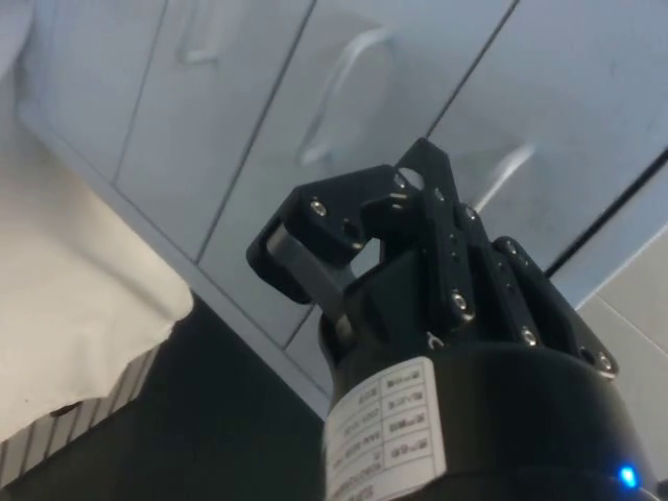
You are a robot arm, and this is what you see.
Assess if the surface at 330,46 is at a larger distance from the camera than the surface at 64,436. No
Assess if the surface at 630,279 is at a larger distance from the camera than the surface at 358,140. Yes
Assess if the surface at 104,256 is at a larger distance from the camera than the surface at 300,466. No
